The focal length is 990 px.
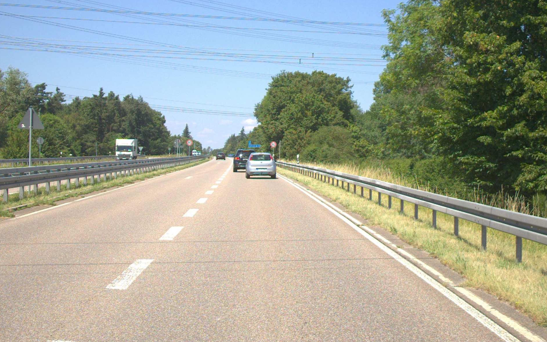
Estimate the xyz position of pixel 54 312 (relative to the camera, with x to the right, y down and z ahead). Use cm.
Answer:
(-207, 133, 937)

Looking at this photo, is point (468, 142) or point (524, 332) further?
point (468, 142)

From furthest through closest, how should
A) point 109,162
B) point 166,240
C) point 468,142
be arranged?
point 109,162 > point 468,142 > point 166,240

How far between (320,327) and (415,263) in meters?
5.05

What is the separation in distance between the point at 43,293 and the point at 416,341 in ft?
14.5

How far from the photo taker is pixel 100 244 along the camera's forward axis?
15943 mm

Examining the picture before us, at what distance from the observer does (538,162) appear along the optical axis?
85.1ft

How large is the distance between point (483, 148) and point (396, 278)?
52.8 ft

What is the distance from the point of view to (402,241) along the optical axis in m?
16.9

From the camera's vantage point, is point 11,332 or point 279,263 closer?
point 11,332

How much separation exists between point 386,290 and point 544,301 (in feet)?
6.26

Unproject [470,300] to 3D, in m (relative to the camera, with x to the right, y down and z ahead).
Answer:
(2.02, 1.32, 10.19)

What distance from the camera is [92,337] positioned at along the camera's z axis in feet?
26.7

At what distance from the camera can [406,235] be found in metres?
18.0

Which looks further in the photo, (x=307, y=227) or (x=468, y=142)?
(x=468, y=142)

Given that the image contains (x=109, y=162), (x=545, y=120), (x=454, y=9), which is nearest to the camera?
(x=545, y=120)

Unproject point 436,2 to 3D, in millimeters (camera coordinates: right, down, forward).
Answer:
(5857, -6009, 35496)

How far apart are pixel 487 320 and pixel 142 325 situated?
309cm

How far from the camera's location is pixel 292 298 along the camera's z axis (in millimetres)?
10254

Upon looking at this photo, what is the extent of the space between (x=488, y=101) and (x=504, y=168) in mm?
1942

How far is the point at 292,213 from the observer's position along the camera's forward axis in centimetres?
2377

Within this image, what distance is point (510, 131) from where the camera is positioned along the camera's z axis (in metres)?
25.3

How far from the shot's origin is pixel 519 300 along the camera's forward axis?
9962 millimetres
